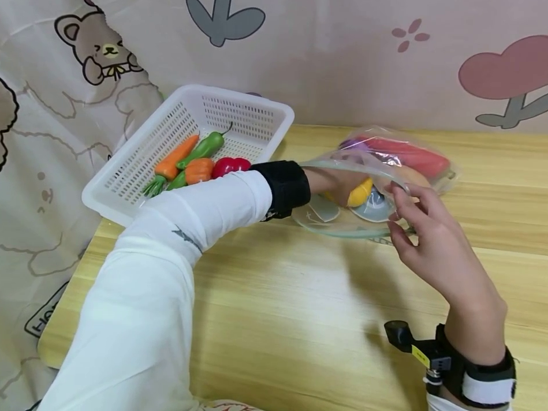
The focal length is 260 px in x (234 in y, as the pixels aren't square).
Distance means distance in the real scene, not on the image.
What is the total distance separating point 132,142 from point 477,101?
2.038 feet

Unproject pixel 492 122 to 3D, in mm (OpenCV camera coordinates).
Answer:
(419, -177, 538)

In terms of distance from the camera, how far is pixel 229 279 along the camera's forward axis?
0.45m

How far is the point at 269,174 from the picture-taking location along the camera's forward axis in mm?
293

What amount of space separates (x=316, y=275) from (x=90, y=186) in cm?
42.4

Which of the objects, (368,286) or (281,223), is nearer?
(368,286)

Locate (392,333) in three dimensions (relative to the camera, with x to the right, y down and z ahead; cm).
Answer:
(14.2, 17.1, 32.7)

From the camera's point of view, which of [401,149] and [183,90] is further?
[183,90]

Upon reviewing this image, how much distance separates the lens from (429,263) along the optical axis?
0.856 feet

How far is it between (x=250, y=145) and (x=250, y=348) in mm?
427

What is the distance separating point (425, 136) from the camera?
22.55 inches

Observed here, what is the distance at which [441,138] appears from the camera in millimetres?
574

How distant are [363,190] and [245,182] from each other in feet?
0.87

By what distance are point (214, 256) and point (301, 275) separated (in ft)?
0.52

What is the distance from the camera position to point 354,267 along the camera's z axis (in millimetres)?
452

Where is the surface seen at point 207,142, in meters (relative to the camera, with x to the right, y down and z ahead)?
(-0.141, -0.148, 0.551)

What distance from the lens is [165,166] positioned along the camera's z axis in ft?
1.74

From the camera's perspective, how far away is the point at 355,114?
53.3cm

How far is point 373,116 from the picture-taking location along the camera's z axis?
53.5cm

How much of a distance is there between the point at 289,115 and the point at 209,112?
0.667 ft

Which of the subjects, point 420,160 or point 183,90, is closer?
point 420,160
